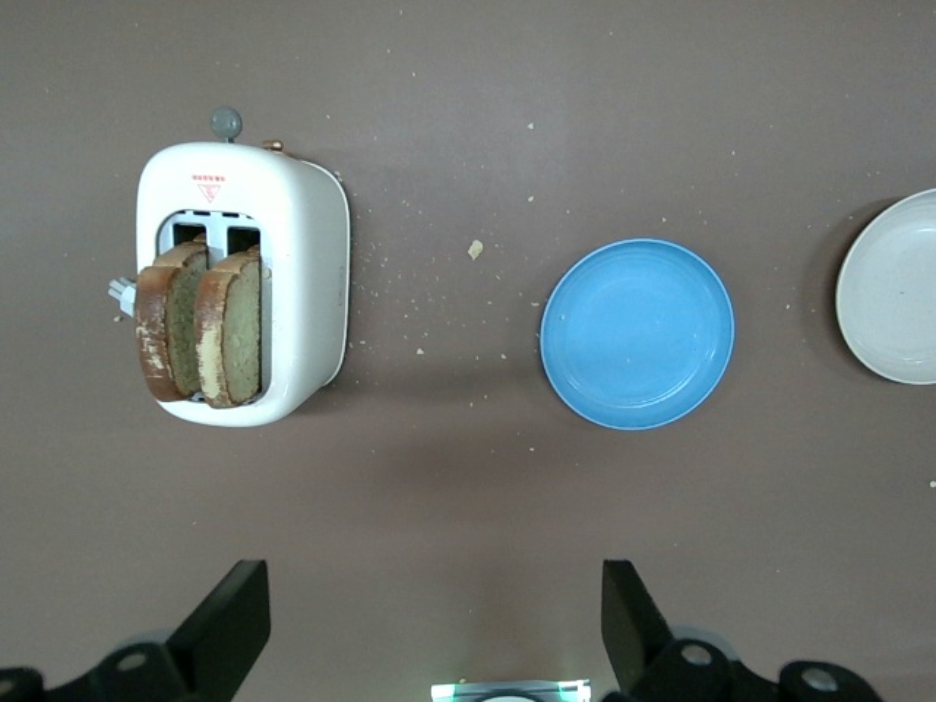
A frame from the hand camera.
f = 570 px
Prompt: xyz of the bread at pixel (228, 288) relative to the camera, in millimetres, axes x right, y up, z backward.
Response: [-162, 46, -376]

